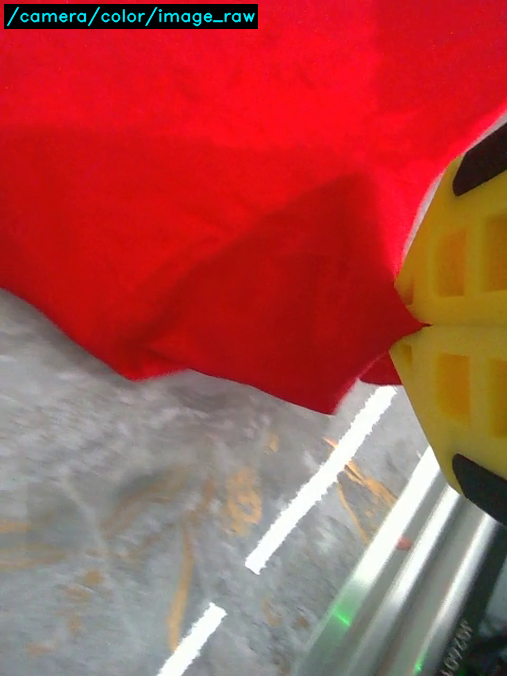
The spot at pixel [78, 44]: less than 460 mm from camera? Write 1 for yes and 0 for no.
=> 1
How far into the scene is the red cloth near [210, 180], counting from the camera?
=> 205 mm
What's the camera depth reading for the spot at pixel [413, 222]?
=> 229 mm
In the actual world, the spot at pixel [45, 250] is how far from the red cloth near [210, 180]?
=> 87 mm
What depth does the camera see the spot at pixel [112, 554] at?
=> 135 mm
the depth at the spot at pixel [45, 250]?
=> 159 mm
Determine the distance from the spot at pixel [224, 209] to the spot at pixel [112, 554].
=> 153 mm
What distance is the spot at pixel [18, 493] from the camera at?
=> 130 mm
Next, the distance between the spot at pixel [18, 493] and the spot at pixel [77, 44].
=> 197 mm
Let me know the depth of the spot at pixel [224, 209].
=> 203 mm
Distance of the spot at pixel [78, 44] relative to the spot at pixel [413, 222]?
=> 190 mm
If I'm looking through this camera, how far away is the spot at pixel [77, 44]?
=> 192 mm
